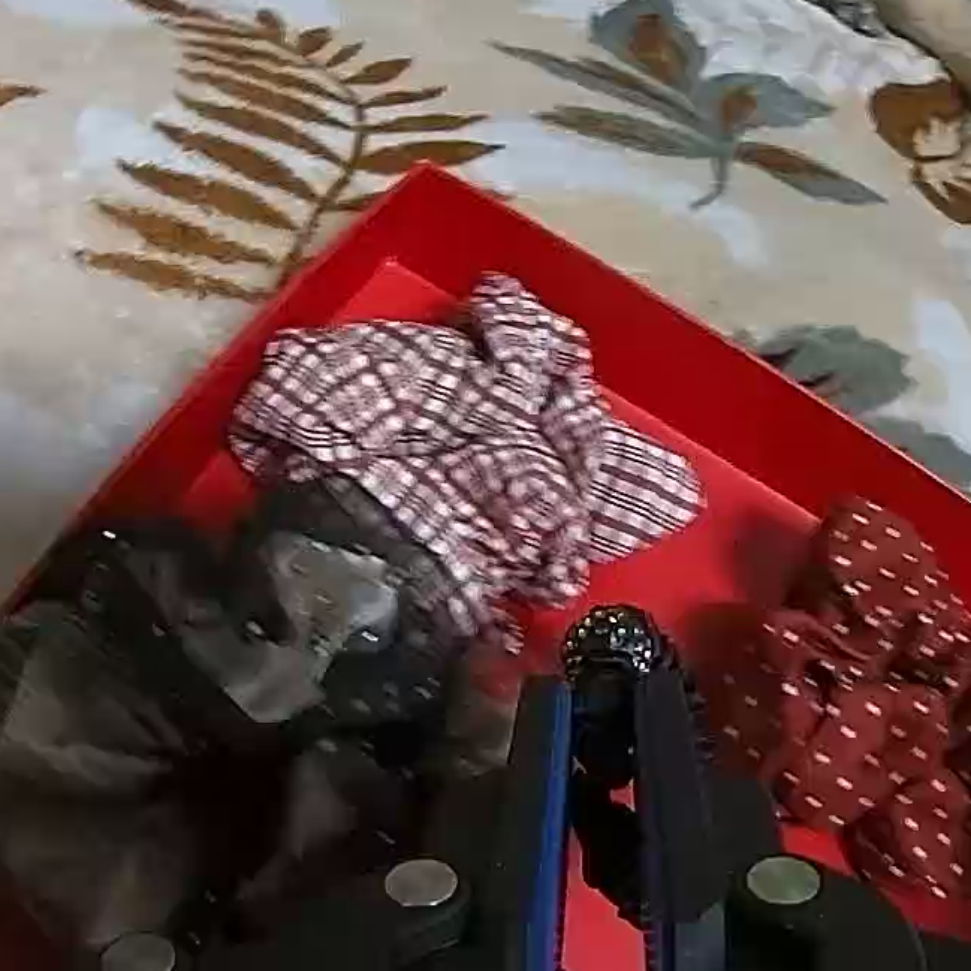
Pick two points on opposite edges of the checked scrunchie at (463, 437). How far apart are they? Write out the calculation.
Actual size ≈ 7.6 cm
Opposite edges: (318, 328), (616, 559)
Apparent size = √((616 - 318)² + (559 - 328)²) = 377 px
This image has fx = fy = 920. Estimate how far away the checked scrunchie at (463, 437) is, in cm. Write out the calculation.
Depth = focal length · actual size / apparent size = 920 · 7.6 / 377 = 18.5 cm
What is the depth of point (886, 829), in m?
0.183
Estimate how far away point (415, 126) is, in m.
0.277
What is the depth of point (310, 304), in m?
0.191
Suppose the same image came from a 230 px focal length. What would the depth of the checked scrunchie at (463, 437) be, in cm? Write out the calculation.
Depth = focal length · actual size / apparent size = 230 · 7.6 / 377 = 4.6 cm
